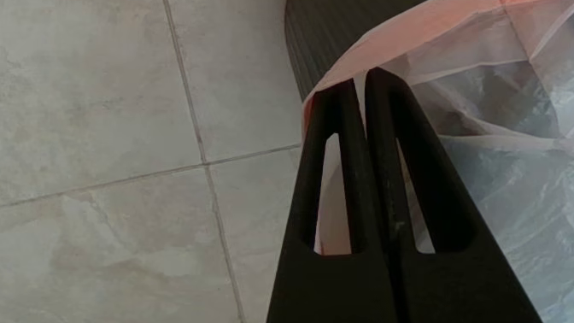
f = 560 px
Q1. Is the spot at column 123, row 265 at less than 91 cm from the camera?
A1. yes

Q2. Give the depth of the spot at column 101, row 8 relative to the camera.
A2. 35.0 cm

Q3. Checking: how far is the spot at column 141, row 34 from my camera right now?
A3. 36.3 cm

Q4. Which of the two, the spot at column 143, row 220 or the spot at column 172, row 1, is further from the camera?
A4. the spot at column 143, row 220

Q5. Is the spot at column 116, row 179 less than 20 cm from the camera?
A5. no

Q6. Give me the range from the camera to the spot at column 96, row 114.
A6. 39.0 cm

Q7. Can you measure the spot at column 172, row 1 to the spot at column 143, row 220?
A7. 17.9 cm

